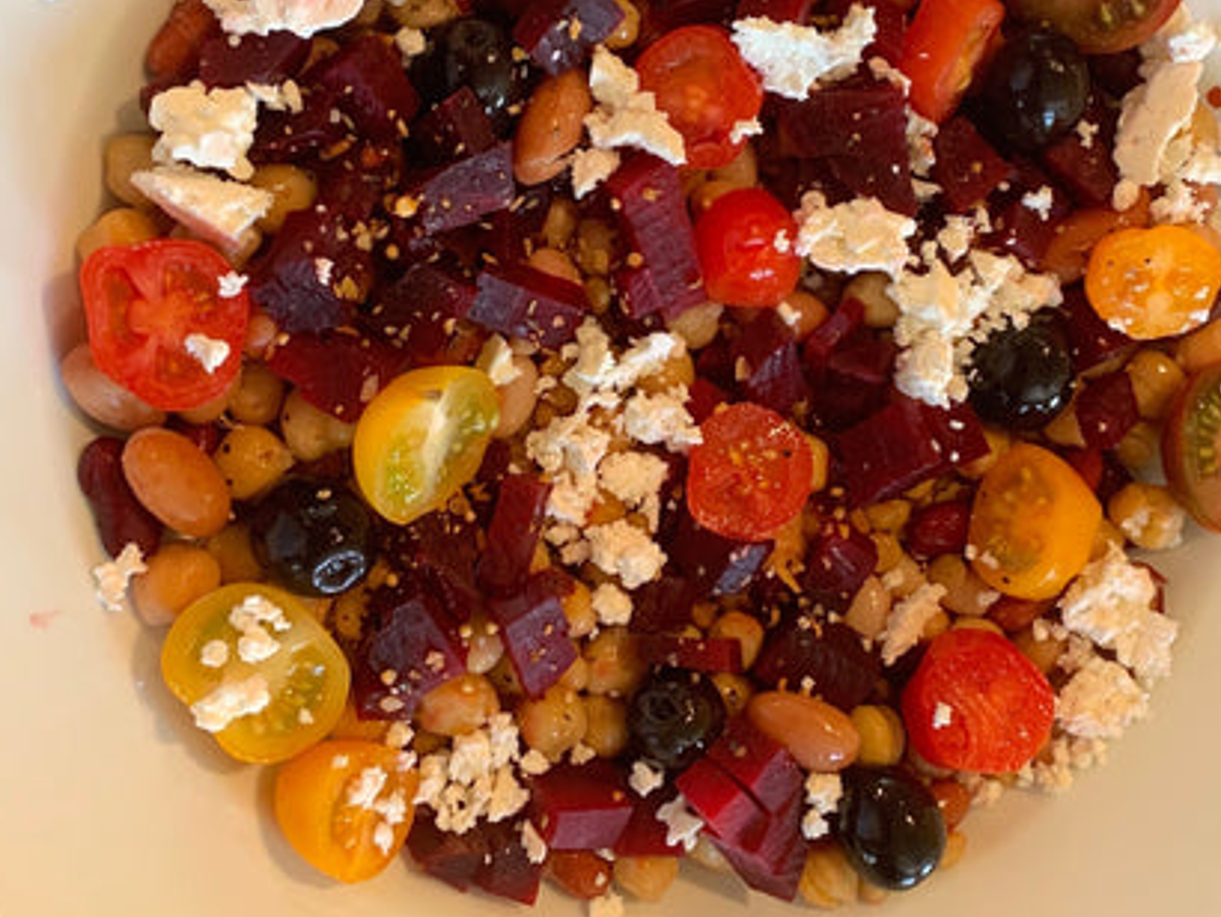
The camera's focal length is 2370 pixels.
how far away is the spot at pixel (233, 576) from the camera in this shot
1: 0.385 meters
2: 0.255 meters
3: 0.582 meters
Answer: 1
Where along the depth axis is the cooked bean located at (549, 126), counting from the camera?
1: 0.379 meters
2: 0.643 meters
3: 1.090 meters
Answer: 1
What is the distance between the camera and the red beet piece located at (656, 239)?
1: 0.384 meters
2: 0.810 meters
Answer: 1
dist the spot at pixel (233, 576) to the crumbled feta cheese located at (802, 52)?
1: 0.226 meters
2: 0.125 meters
Answer: 2
